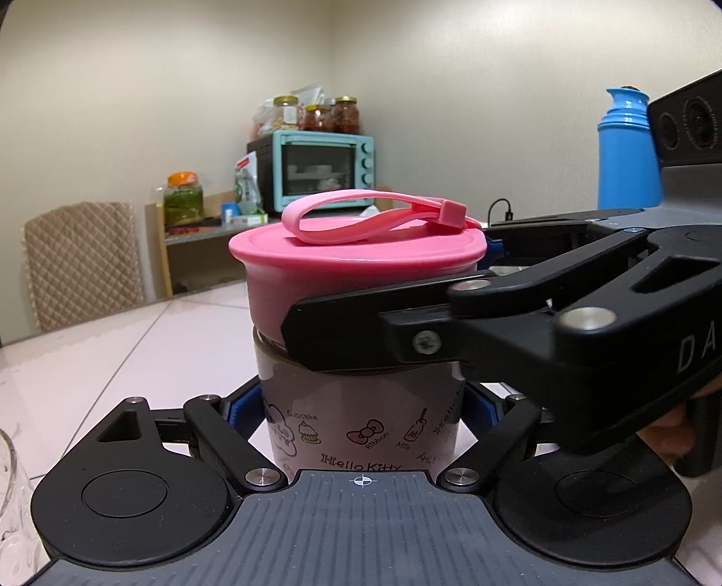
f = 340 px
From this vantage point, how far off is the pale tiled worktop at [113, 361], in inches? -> 11.1
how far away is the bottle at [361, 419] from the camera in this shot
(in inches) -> 3.4
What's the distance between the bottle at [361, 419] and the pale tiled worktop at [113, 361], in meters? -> 0.329
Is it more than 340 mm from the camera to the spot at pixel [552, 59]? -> Yes
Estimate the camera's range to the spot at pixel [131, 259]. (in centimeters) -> 88.3
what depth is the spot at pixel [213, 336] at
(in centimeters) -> 35.3
